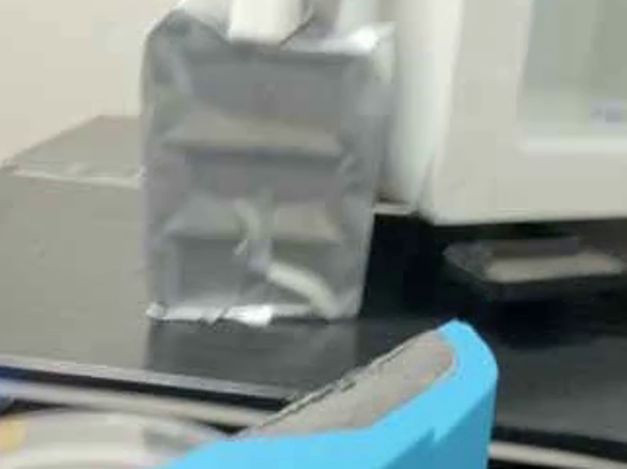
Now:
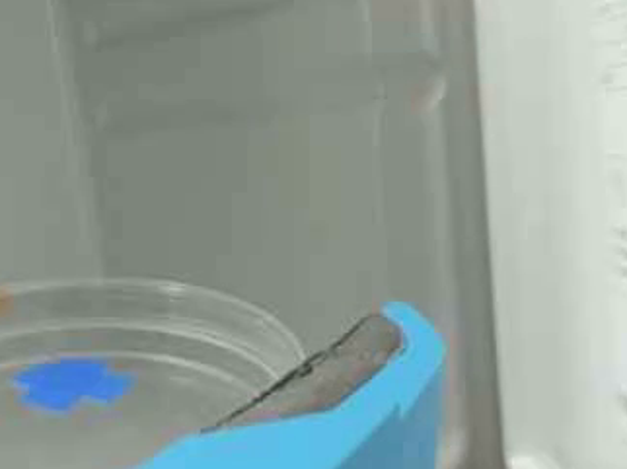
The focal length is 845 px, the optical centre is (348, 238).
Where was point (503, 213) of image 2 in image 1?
out of view
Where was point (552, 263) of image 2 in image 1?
out of view
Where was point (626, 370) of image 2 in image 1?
out of view
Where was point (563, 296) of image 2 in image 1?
out of view
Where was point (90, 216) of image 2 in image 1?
out of view
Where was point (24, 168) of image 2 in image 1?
out of view
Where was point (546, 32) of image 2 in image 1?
out of view
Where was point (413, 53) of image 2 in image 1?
out of view
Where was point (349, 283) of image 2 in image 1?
out of view
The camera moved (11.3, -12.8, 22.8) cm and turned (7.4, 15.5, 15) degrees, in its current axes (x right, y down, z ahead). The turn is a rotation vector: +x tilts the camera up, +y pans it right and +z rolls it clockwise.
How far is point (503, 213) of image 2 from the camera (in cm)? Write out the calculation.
Match in image 1: out of view, so can't triangulate
Depth by eye ≈ 29.3 cm
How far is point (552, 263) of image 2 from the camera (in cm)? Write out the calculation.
Match in image 1: out of view, so can't triangulate
Depth by eye ≈ 25.4 cm
